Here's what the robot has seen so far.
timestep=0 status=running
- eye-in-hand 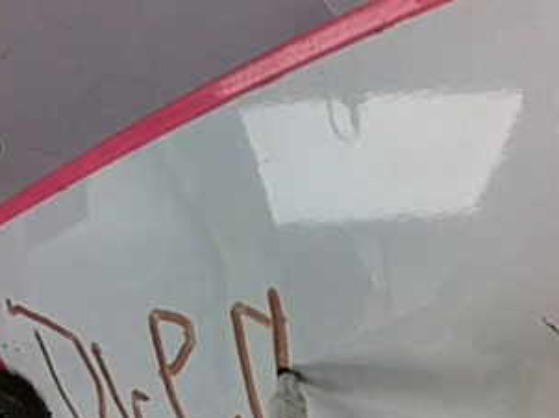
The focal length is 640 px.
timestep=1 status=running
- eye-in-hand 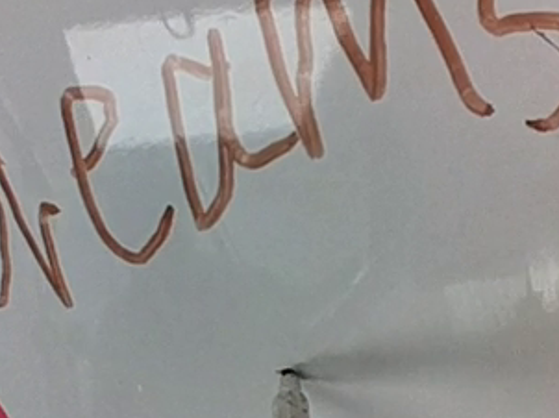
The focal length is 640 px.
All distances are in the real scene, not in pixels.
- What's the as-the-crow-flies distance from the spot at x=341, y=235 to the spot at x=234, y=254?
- approx. 2.4 cm
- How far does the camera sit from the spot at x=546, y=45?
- approx. 10.2 cm
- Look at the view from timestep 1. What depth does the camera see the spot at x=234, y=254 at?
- approx. 13.7 cm
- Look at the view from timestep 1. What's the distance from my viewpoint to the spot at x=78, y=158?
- approx. 13.9 cm
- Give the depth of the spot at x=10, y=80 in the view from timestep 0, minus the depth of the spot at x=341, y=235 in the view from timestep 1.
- 46.2 cm
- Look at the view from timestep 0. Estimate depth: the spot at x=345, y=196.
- approx. 12.3 cm
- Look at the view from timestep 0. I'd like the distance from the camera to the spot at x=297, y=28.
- approx. 78.3 cm
